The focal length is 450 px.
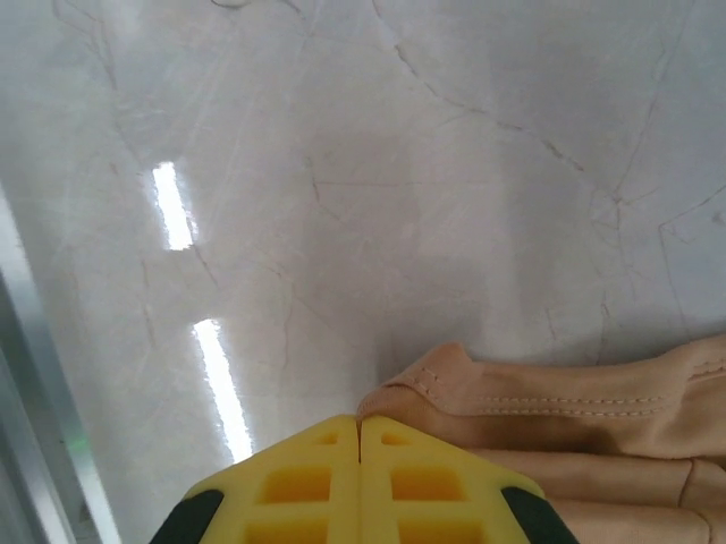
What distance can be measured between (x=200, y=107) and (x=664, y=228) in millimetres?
118

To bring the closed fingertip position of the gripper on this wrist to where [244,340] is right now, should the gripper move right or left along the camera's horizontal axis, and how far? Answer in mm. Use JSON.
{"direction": "left", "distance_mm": 30}

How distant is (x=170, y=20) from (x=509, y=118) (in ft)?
0.265

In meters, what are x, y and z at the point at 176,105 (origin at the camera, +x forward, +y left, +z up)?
(0.103, 0.042, 0.039)

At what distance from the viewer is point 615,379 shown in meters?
0.113

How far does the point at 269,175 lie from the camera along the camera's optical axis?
106 mm

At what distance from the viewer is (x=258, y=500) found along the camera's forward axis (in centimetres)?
6.3

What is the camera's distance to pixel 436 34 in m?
0.101

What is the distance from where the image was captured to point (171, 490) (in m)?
0.124

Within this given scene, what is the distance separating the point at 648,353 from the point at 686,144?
54 mm

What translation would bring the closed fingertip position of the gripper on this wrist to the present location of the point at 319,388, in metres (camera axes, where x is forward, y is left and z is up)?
(0.025, 0.011, 0.005)

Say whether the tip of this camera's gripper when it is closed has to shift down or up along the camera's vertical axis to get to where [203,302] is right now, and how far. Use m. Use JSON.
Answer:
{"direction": "up", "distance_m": 0.028}

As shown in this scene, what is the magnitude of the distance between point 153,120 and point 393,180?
58mm

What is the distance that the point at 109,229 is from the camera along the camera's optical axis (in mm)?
108

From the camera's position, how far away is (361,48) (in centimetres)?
10.1

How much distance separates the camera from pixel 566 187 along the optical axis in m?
0.109

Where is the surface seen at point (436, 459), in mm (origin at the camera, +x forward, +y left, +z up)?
(71, -13, -30)

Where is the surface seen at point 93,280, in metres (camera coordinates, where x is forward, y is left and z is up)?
(0.111, 0.066, -0.002)

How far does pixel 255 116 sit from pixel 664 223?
0.104 m

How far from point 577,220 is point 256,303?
8.3 centimetres

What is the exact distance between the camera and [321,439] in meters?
0.080

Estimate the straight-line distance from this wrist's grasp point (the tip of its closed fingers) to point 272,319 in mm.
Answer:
39
